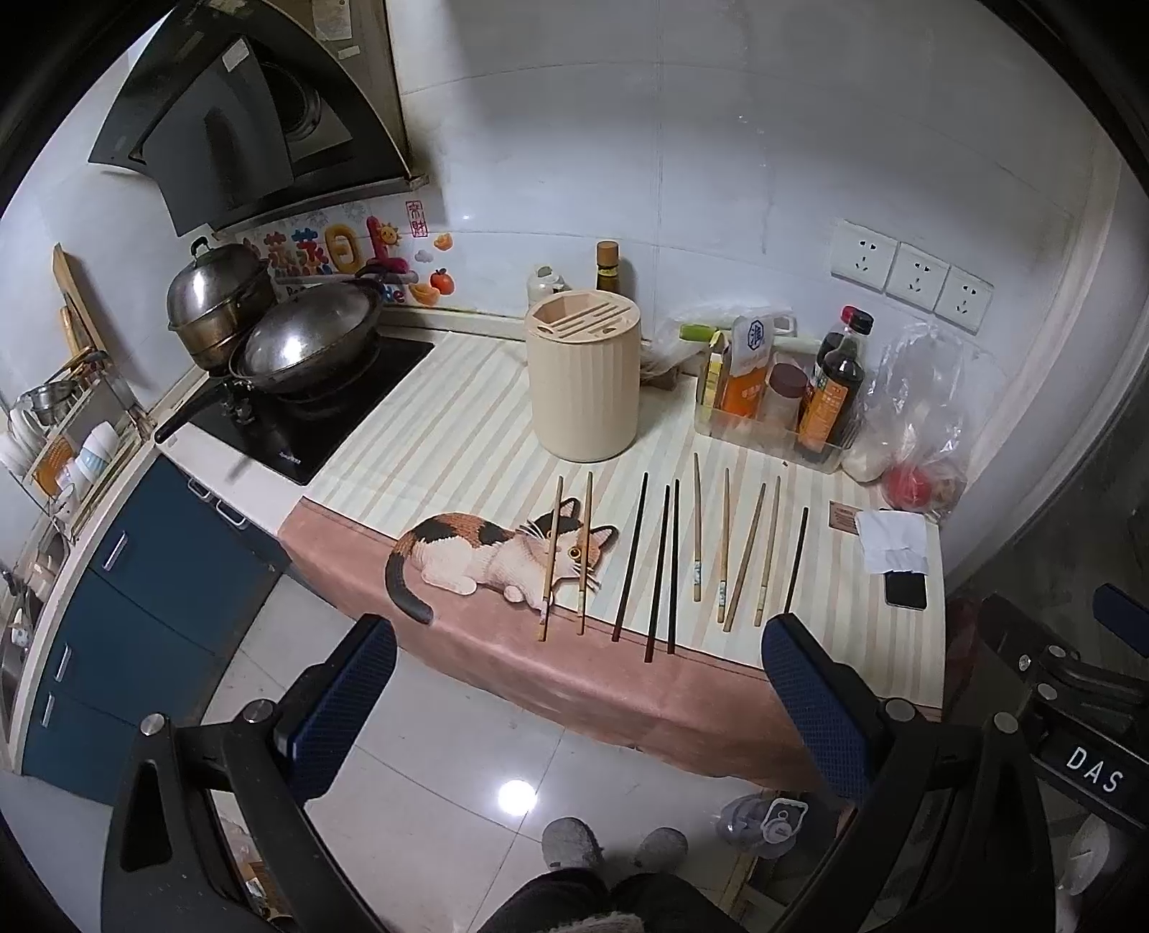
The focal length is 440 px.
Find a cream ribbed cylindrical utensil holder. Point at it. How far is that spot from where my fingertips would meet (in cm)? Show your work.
Where the fingertips would meet: pixel (574, 600), depth ≈ 13.1 cm
Cream ribbed cylindrical utensil holder: pixel (584, 338), depth ≈ 47.4 cm
Ahead = object depth - fingertip depth = 47.4 - 13.1 = 34.3 cm
Right of the fingertips ≈ 1.0 cm
Down from the fingertips ≈ -20.1 cm
Straight-line distance = √(ahead² + right² + down²) = √(34.3² + 1.0² + (-20.1)²) = 39.8 cm
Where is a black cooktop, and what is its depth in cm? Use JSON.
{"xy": [293, 435], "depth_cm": 69.3}
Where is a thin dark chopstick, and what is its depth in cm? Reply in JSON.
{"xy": [652, 629], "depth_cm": 46.4}
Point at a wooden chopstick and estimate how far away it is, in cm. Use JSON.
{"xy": [752, 536], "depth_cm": 53.1}
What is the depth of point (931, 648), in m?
0.401
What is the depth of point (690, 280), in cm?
61.0
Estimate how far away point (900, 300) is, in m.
0.465
